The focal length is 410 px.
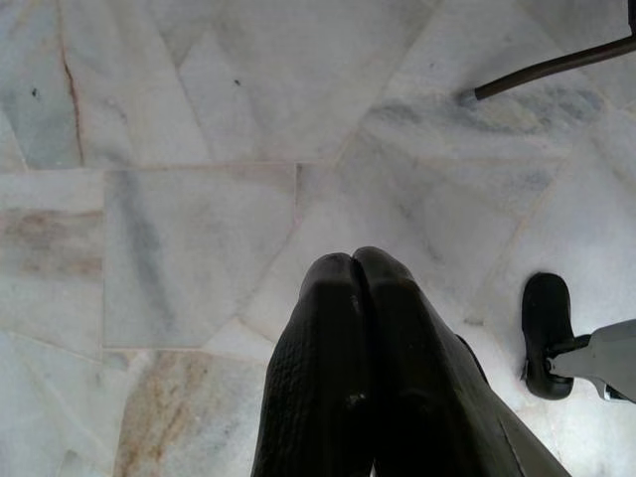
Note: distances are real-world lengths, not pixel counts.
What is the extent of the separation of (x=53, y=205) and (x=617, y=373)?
898 millimetres

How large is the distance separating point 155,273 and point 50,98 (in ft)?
1.27

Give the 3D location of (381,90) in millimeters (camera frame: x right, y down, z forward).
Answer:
(102, -257, 704)

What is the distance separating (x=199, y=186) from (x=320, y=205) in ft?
0.71

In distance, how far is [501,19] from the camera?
69.7 centimetres

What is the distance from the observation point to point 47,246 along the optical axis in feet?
2.40

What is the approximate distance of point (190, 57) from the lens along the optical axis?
736 millimetres

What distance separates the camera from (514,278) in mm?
664

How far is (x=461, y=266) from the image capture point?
671 millimetres

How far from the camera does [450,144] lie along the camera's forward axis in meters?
0.69

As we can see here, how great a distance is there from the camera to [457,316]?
66.4 cm

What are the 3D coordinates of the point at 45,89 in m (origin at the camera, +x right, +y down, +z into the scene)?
(-0.516, -0.280, 0.757)

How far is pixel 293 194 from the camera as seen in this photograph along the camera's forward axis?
701 millimetres

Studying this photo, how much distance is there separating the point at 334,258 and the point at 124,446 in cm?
78.3

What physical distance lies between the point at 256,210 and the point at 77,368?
0.42 m

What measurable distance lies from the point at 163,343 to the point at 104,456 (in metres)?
0.22

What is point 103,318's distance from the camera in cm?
71.5

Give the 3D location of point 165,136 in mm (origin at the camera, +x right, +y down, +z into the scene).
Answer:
(-280, -184, 728)
